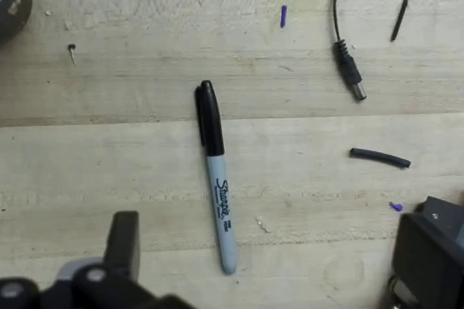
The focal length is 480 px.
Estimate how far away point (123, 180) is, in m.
0.33
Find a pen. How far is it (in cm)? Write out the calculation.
Pixel: (218, 192)
Opposite edges: (203, 80), (231, 275)
Apparent size = sqrt((231 - 203)**2 + (275 - 80)**2) = 197 px
Physical size ~ 13.8 cm
Distance from the camera = focal length * physical size / apparent size = 480 * 13.8 / 197 = 33.6 cm
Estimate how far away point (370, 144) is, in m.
0.34
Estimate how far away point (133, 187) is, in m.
0.33
